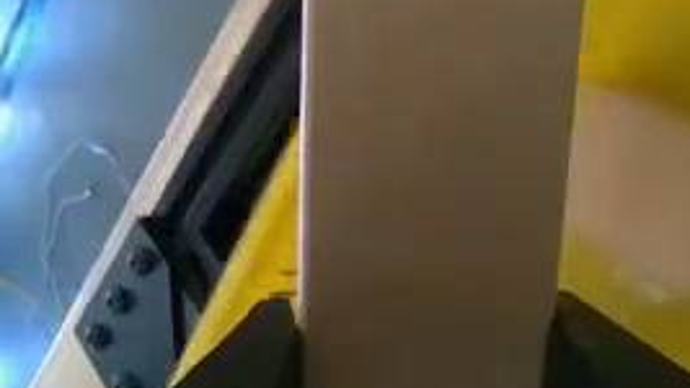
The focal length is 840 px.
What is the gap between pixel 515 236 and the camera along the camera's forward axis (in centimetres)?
9.2

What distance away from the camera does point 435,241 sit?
0.302 ft

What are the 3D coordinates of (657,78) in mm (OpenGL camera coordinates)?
(62, 23, -166)

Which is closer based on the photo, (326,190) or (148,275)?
(326,190)

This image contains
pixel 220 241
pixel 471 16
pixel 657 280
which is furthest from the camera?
pixel 220 241

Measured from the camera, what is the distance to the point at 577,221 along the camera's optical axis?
16.6 centimetres

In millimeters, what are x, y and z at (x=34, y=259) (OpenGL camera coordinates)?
(-766, -162, -2055)

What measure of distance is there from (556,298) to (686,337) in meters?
0.084

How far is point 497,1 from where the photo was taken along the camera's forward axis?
8.7cm

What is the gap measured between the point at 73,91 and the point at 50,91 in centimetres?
9.9

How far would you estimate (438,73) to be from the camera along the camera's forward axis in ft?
0.289

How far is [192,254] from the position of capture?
244 millimetres

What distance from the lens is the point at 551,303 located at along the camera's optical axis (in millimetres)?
94

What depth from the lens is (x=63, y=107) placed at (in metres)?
1.885

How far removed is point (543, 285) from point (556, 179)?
0.012 meters

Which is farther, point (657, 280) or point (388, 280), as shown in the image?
point (657, 280)

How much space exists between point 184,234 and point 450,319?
0.163 metres

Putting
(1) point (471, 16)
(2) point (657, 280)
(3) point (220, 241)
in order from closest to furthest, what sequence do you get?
(1) point (471, 16)
(2) point (657, 280)
(3) point (220, 241)

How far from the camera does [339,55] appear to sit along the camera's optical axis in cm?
8.8

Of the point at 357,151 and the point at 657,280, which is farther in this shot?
the point at 657,280

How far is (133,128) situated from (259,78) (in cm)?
156.2

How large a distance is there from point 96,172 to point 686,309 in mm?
1769

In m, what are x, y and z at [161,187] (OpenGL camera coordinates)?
(-0.056, 0.002, -0.254)
